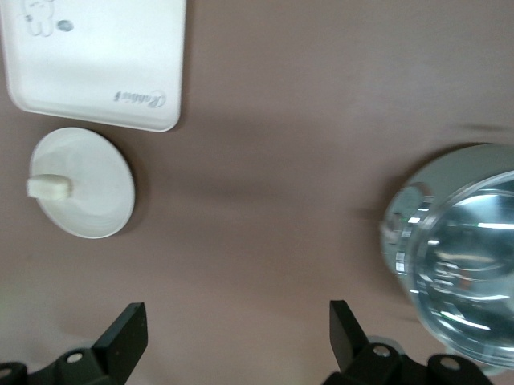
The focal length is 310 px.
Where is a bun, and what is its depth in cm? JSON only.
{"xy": [50, 187], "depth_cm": 52.7}
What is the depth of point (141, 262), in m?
0.590
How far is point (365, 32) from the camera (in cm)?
40.9
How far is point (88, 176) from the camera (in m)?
0.554
